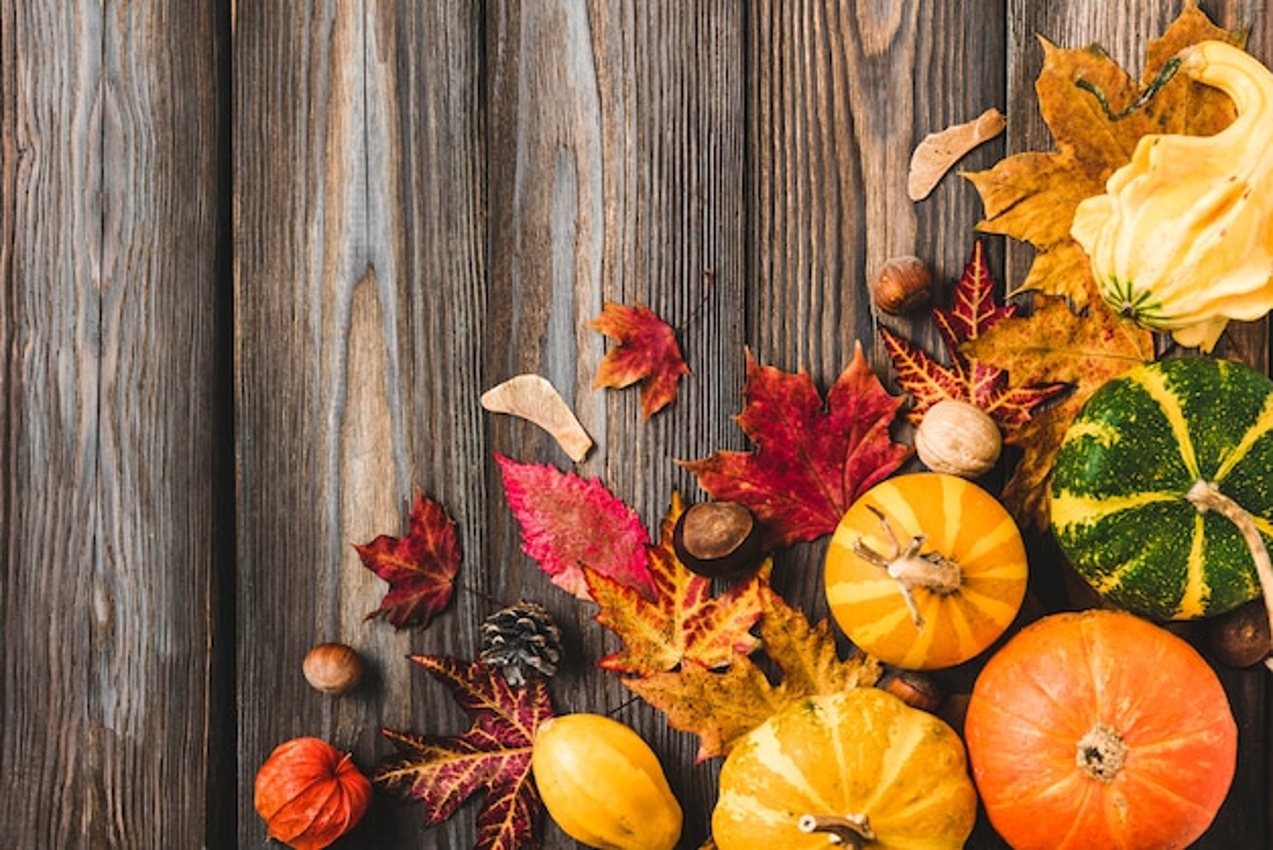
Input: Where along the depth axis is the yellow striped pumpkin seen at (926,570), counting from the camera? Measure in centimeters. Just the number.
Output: 57.9
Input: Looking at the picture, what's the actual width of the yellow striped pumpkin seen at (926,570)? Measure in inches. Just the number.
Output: 2.6
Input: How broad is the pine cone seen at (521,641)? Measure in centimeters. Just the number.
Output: 2.9
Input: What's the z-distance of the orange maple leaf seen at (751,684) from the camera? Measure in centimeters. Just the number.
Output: 63.5
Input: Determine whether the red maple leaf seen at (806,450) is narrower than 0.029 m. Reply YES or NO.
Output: NO
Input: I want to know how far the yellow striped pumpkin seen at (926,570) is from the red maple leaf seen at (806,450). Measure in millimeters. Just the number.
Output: 80
